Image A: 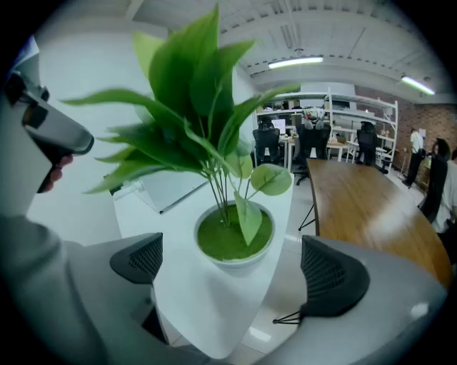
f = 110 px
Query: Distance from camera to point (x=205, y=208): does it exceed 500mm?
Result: Nope.
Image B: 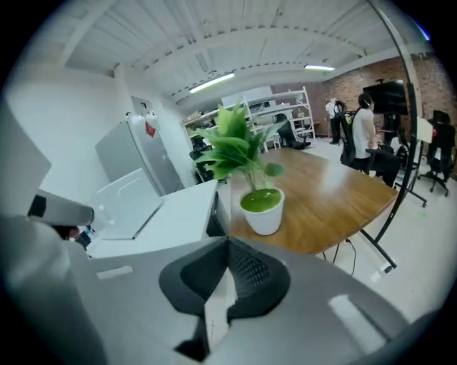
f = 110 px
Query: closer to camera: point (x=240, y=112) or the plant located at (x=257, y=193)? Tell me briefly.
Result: Point (x=240, y=112), it seems.
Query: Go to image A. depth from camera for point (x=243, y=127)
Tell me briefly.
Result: Depth: 2195mm.
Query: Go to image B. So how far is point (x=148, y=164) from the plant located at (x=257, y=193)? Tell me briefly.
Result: Roughly 928mm.
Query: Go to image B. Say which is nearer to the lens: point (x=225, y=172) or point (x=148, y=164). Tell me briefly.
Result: Looks like point (x=225, y=172).
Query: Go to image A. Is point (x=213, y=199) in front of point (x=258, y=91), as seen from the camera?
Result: Yep.
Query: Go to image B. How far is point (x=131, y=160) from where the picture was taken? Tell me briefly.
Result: 728mm, roughly.
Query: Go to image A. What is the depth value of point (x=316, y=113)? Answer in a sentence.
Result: Its depth is about 1044mm.
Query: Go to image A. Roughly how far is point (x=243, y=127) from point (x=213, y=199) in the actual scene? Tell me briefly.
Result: Straight line: 2242mm.
